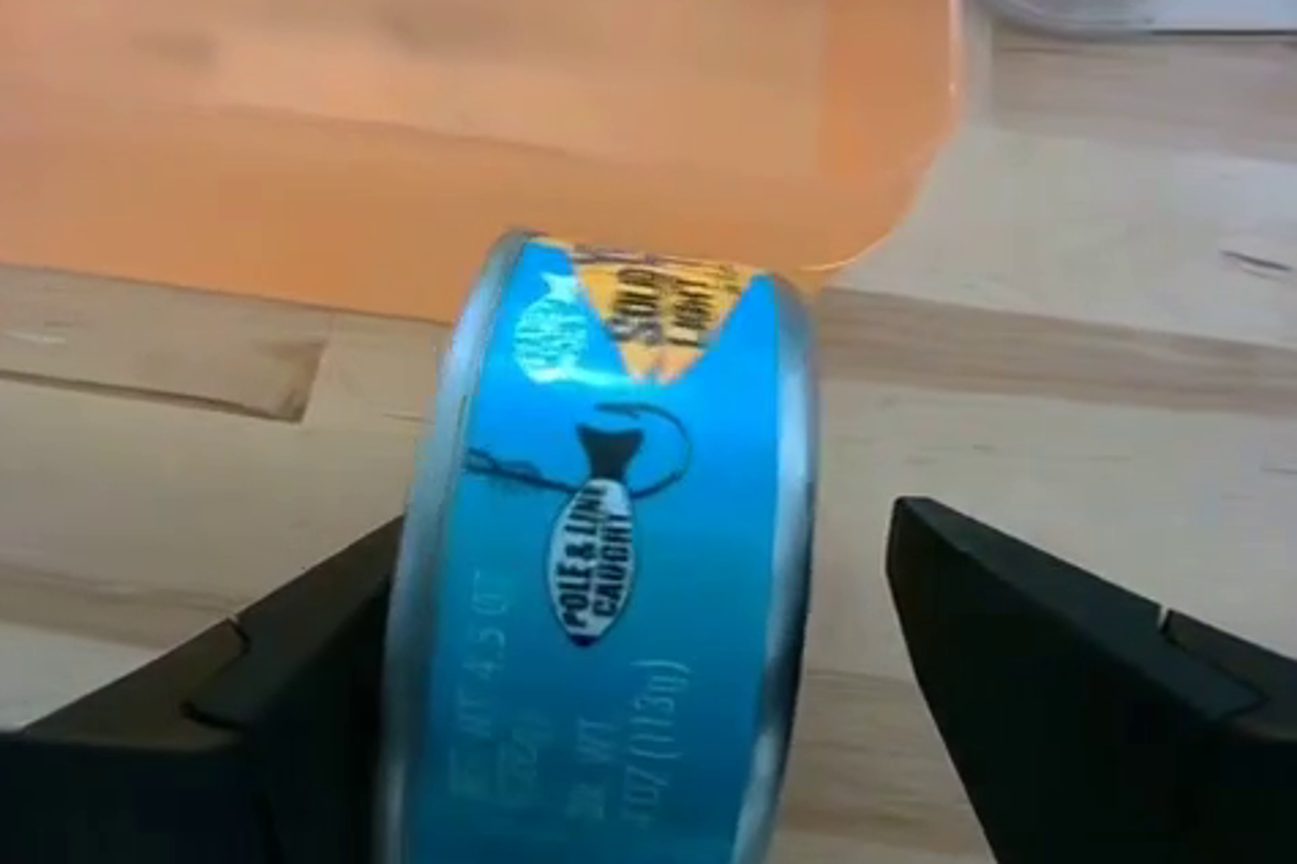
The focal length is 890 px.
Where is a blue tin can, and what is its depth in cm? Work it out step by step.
Pixel: (600, 584)
Endpoints: (402, 558), (805, 605)
Size in the image = sqrt((805 - 402)**2 + (605 - 558)**2) = 406 px
True size ~ 3.5 cm
Distance = focal length * true size / size in the image = 890 * 3.5 / 406 = 7.7 cm
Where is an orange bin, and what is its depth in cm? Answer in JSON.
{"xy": [249, 104], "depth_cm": 19.4}
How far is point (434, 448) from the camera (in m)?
0.080
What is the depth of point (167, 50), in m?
0.200
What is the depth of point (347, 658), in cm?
7.3
